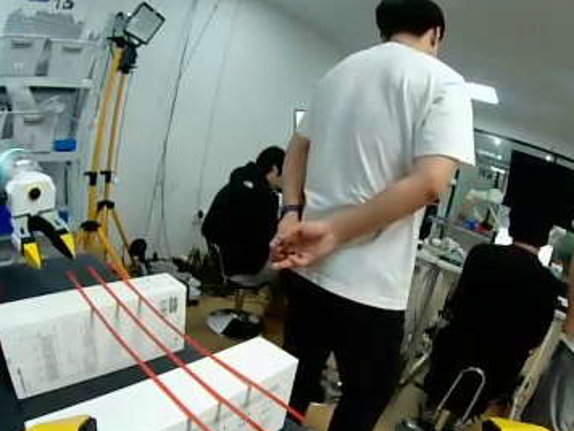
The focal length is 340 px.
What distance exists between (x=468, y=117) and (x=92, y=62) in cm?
193.5

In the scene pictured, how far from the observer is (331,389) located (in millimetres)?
1511

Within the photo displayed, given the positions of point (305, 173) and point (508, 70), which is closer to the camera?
point (305, 173)

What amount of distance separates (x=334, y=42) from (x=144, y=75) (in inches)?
103.92

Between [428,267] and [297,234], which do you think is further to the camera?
[428,267]

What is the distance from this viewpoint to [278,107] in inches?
139.27

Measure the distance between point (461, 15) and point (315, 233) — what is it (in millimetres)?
2696

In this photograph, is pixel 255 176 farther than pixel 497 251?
Yes

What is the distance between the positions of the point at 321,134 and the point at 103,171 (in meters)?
1.72

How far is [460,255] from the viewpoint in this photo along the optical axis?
5.325ft

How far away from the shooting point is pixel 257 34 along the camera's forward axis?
3.07 metres

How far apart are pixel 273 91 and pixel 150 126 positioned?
1.42 metres

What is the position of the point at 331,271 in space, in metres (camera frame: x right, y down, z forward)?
(0.106, 0.133, 0.796)

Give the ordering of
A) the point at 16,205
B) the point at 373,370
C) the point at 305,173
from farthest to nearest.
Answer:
the point at 305,173 → the point at 373,370 → the point at 16,205

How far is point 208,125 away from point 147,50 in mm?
911

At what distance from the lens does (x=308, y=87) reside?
3812 millimetres

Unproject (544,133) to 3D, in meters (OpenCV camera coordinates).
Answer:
(3.993, -1.517, 4.146)

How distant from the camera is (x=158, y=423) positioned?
215mm

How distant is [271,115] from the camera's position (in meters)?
3.51

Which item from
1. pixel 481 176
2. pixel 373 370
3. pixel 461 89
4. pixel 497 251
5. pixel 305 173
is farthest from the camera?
pixel 481 176

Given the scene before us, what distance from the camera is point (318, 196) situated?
33.69 inches

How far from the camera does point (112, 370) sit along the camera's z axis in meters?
0.40

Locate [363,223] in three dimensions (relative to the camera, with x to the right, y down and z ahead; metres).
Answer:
(0.160, 0.015, 0.701)
